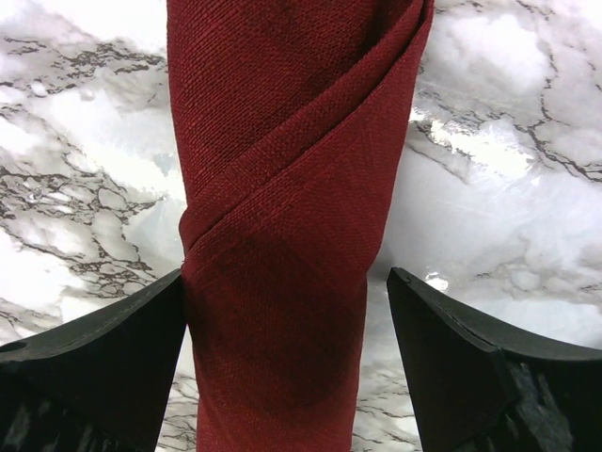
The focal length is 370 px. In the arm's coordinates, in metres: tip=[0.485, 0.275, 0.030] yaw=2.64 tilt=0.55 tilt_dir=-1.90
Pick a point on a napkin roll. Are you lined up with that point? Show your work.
Napkin roll: pixel (282, 235)
Going straight down, the gripper lands at: (288, 276)
Offset right in the image ≈ 0.004 m
Offset up in the image ≈ 0.032 m
Image right, in the arm's axes = (cos(yaw), sin(yaw)) = (cos(2.64), sin(2.64)) = (-0.877, 0.481)
Image up, in the arm's axes = (-sin(yaw), cos(yaw)) = (-0.481, -0.877)
Move = offset right × image right + offset up × image up = 0.004 × (-0.877, 0.481) + 0.032 × (-0.481, -0.877) = (-0.019, -0.026) m
Target = tip + move = (0.485, 0.275) + (-0.019, -0.026) = (0.466, 0.249) m
Length of the move = √((-0.019)² + (-0.026)²) = 0.032 m
Lined up (within 0.02 m)? 0.032 ≥ 0.02, so no
